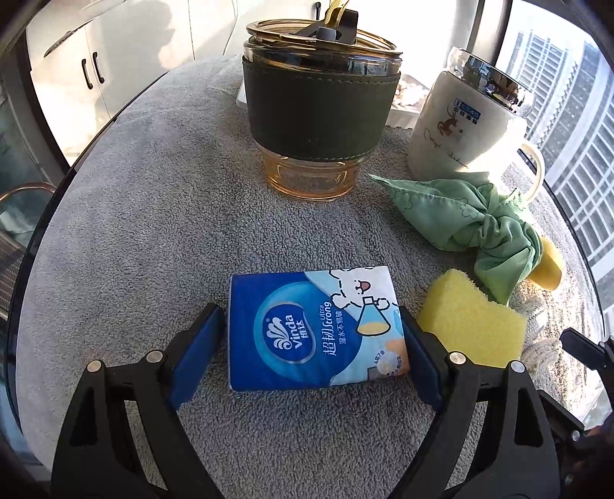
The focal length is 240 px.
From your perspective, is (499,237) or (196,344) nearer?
(196,344)

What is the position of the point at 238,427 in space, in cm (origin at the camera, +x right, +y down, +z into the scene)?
(-3.2, 8.7, 8.5)

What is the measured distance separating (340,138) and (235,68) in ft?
1.30

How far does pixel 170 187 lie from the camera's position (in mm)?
164

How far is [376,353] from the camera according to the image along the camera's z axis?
0.09 m

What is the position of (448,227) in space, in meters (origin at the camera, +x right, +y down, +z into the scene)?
(0.089, -0.012, 0.128)

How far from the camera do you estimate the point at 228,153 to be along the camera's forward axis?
0.19 metres

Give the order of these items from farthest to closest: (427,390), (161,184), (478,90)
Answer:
1. (161,184)
2. (478,90)
3. (427,390)

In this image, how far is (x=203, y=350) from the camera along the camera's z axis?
8.6 centimetres

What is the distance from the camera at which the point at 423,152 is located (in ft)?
0.54

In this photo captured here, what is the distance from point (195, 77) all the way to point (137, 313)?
430 mm

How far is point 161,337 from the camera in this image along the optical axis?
0.10 meters

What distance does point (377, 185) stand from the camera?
0.569 feet

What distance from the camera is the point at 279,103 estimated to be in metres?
0.10

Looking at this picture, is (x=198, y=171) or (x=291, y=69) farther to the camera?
(x=198, y=171)

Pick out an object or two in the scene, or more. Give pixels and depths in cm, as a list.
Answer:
- blue Vinda tissue pack (315,326): 9.0 cm
- white lidded mug (464,123): 11.7 cm
- dark sleeve (318,111): 9.6 cm
- crumpled green cloth (479,223): 11.9 cm
- yellow sponge (472,315): 9.5 cm

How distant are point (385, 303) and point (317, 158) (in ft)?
0.27

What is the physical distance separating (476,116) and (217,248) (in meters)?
0.19
